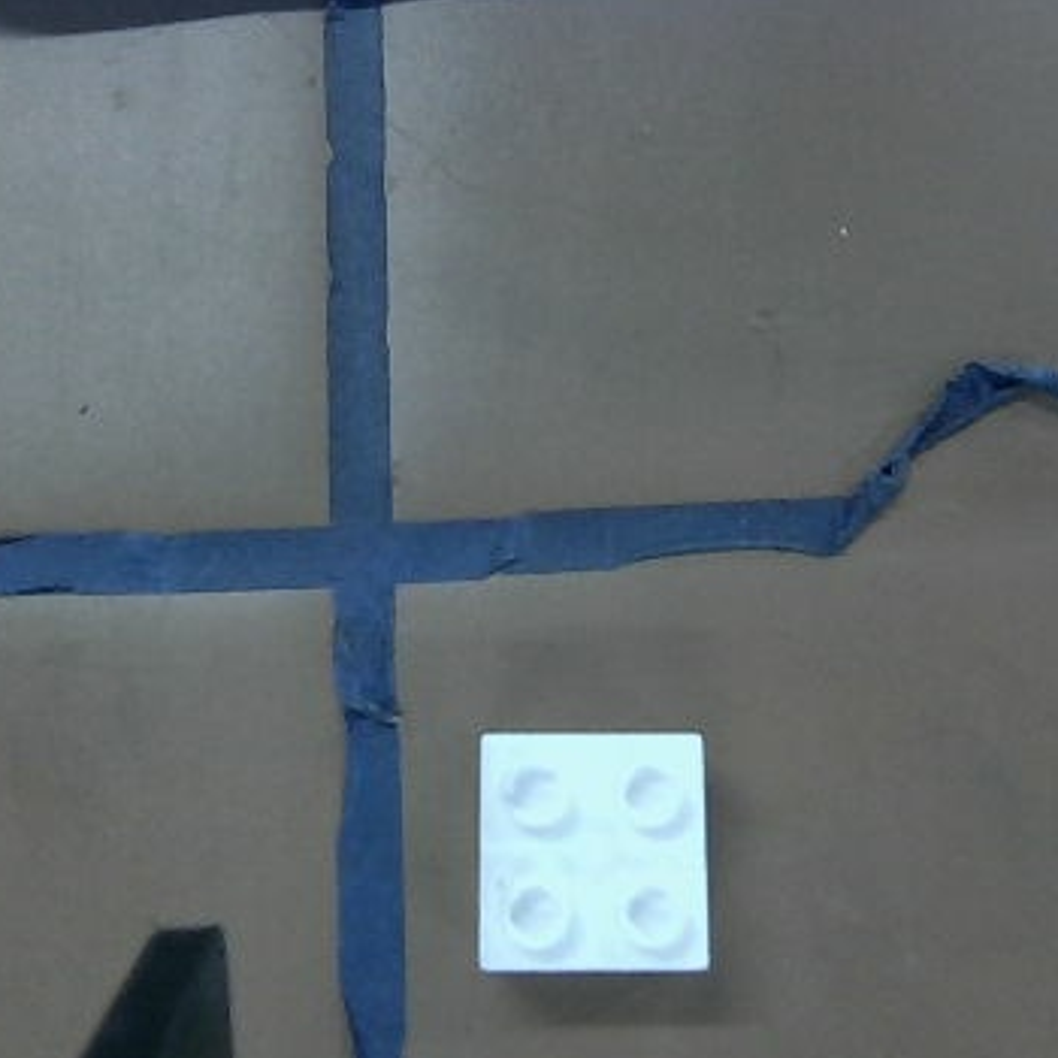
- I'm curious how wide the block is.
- About 0.031m across.
